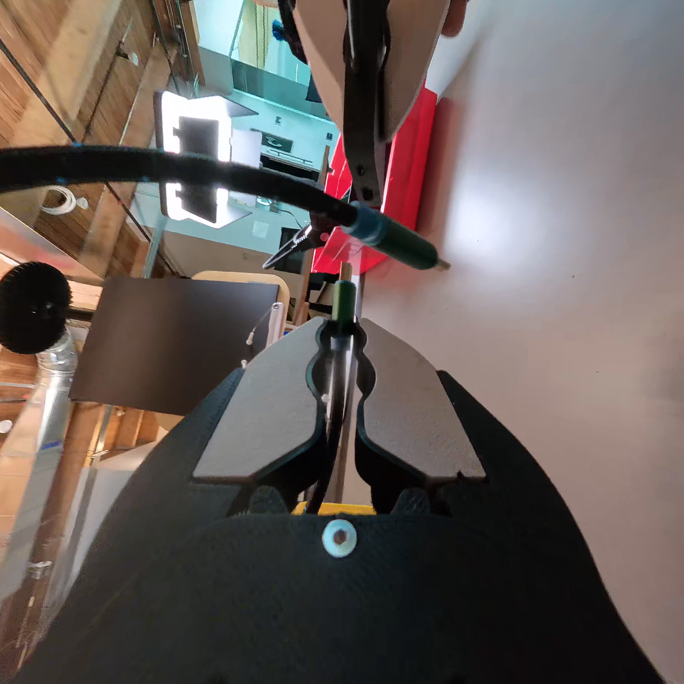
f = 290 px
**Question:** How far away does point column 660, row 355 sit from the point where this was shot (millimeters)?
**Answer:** about 114 mm

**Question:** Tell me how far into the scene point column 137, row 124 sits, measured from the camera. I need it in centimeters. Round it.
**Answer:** about 421 cm

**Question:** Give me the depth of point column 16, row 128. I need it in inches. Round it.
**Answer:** about 103 in

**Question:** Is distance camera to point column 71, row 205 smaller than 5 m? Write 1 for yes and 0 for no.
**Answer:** 1

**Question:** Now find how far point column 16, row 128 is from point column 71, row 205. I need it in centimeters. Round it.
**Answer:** about 71 cm

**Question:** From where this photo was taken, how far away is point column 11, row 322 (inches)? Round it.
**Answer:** about 45 in

